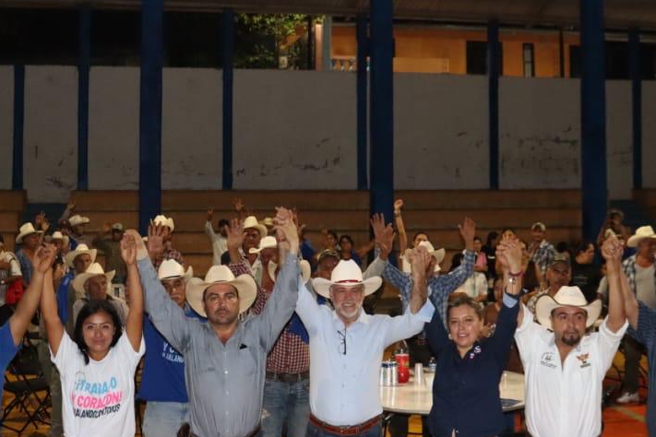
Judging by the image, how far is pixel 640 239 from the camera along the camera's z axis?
969 centimetres

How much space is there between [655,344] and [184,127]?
18343mm

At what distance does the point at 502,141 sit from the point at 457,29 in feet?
13.1

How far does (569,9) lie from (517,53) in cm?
658

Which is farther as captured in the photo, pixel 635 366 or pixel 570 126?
pixel 570 126

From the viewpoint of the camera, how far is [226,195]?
21179 mm

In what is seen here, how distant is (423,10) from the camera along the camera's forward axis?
67.1ft

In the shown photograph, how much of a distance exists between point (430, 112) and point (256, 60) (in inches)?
168

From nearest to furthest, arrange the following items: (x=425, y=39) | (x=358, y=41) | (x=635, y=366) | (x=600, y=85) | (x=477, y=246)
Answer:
1. (x=635, y=366)
2. (x=477, y=246)
3. (x=600, y=85)
4. (x=358, y=41)
5. (x=425, y=39)

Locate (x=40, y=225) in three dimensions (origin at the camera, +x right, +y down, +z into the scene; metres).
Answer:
(-2.61, 0.06, 9.41)

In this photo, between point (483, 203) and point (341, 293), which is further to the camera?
point (483, 203)

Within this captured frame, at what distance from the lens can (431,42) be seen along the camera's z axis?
88.4 ft

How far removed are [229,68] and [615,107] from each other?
30.5ft

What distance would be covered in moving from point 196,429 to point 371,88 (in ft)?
43.3

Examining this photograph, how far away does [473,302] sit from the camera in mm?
4889

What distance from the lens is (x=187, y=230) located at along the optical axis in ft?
65.4

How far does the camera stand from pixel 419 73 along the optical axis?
23085 mm

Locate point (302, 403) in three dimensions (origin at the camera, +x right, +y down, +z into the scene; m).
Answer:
(-0.16, 1.18, 6.67)

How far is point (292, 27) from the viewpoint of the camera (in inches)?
944

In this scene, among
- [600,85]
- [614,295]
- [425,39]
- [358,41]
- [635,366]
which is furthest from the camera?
[425,39]

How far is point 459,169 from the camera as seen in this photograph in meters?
23.3

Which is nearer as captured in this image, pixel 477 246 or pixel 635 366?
pixel 635 366

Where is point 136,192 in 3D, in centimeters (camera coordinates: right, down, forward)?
(-392, -54, 2113)
